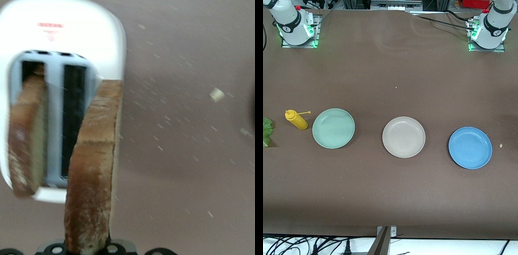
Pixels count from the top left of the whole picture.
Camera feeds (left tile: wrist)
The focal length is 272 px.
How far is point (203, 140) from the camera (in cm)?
45.1
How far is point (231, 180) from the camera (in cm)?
47.4
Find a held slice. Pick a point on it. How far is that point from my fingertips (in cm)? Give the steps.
Where the fingertips would meet: pixel (90, 228), depth ~ 16.4 cm
Held slice: pixel (93, 168), depth ~ 13.0 cm
Forward = object depth - fingertip depth = 13.0 - 16.4 = -3.4 cm
Right of the fingertips ~ 0.3 cm
Down from the fingertips ~ -4.2 cm
Distance = sqrt(forward**2 + right**2 + down**2) = sqrt((-3.4)**2 + 0.3**2 + (-4.2)**2) = 5.4 cm
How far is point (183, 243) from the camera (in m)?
0.524
